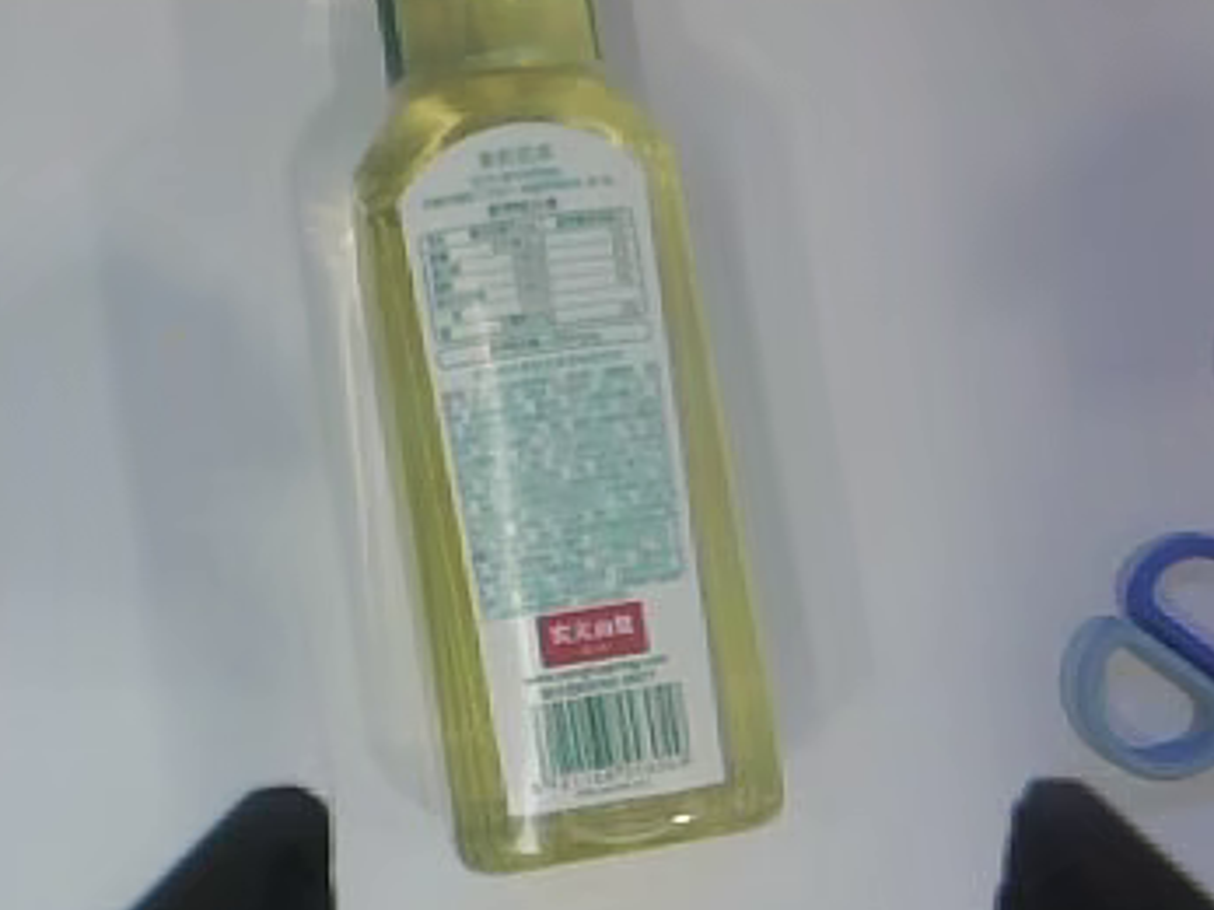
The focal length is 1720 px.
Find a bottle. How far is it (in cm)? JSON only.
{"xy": [530, 271], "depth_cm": 29.5}
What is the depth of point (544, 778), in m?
0.28
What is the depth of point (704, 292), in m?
0.36
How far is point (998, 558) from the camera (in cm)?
35.8
